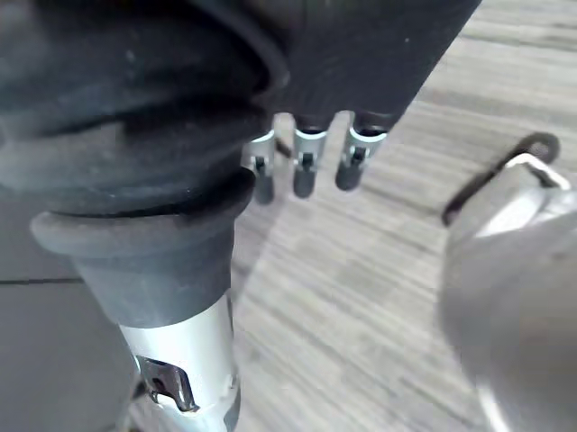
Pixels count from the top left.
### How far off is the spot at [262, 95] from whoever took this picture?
Around 2.4 in.

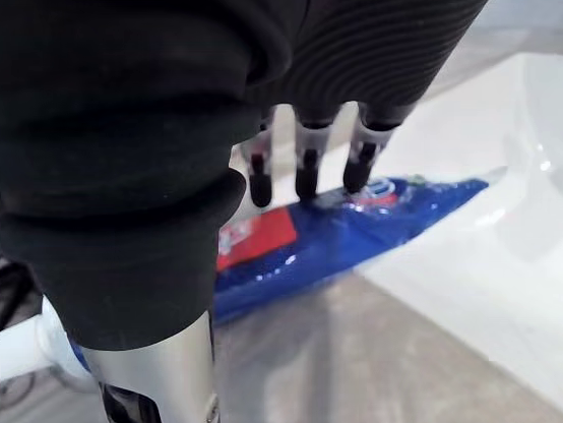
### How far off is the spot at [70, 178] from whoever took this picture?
Around 1.7 in.

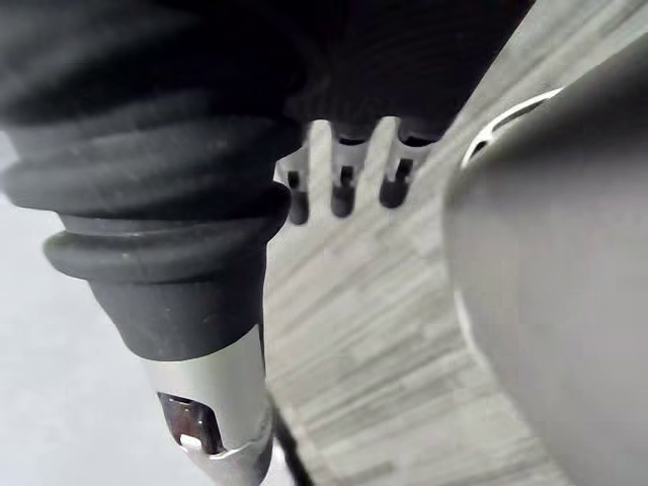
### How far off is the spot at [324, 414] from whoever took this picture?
Around 30.9 in.

